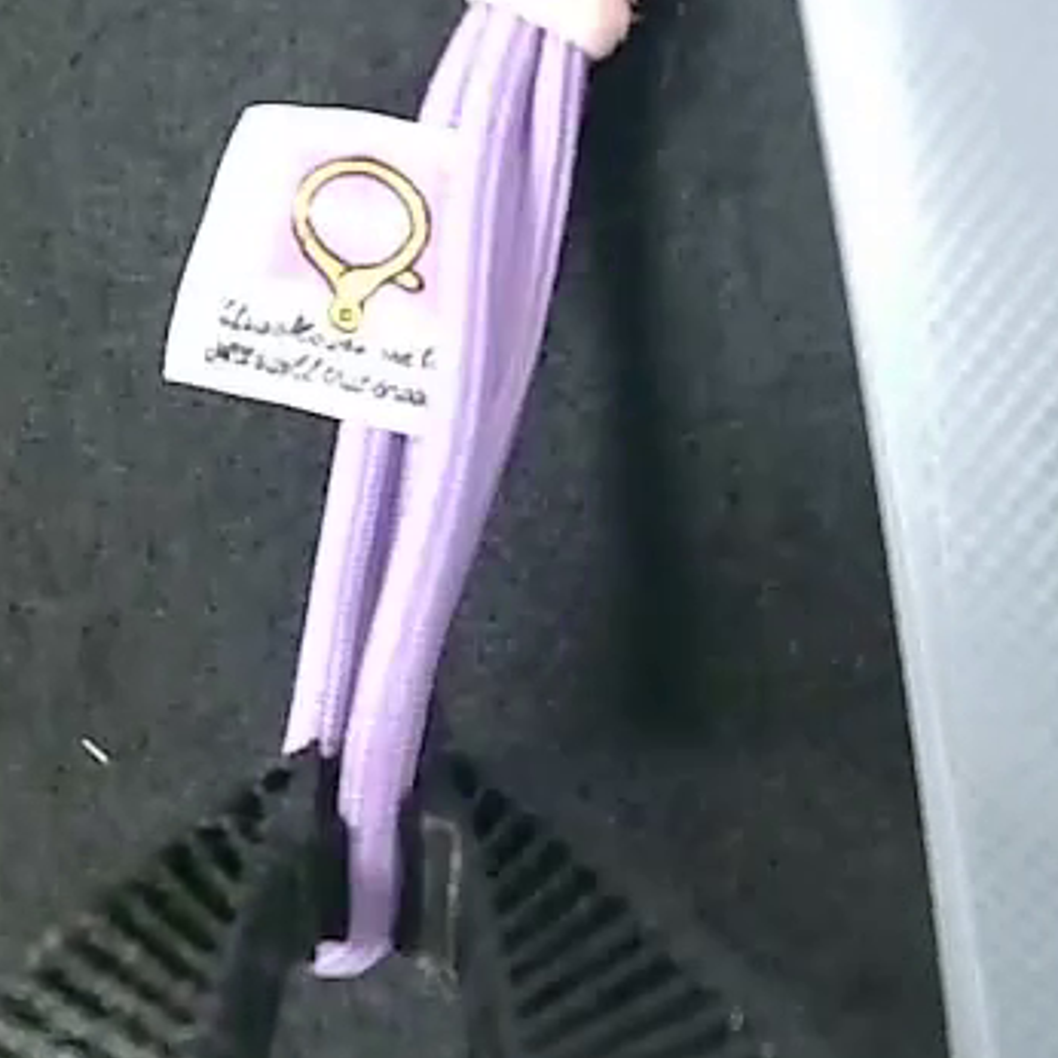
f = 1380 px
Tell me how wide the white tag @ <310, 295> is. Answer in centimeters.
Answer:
~2.5 centimeters
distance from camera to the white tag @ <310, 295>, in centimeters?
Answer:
~13.1 centimeters
